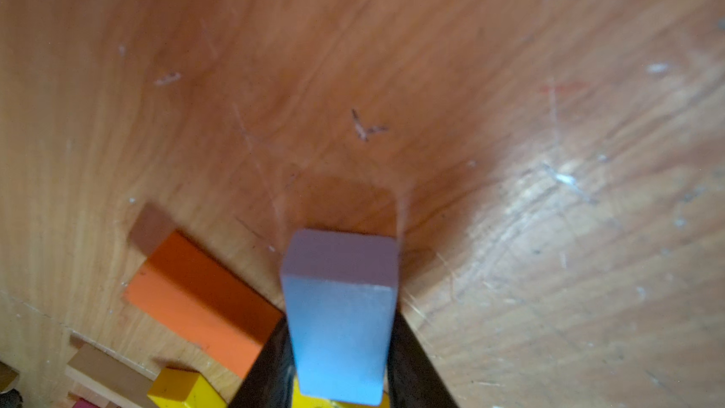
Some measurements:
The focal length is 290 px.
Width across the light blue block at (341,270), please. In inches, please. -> 1 in
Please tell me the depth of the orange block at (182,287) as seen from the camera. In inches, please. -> 4 in
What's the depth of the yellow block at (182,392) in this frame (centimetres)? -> 16 cm
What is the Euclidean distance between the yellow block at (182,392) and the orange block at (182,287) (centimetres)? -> 11 cm
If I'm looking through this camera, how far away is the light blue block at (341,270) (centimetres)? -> 7 cm
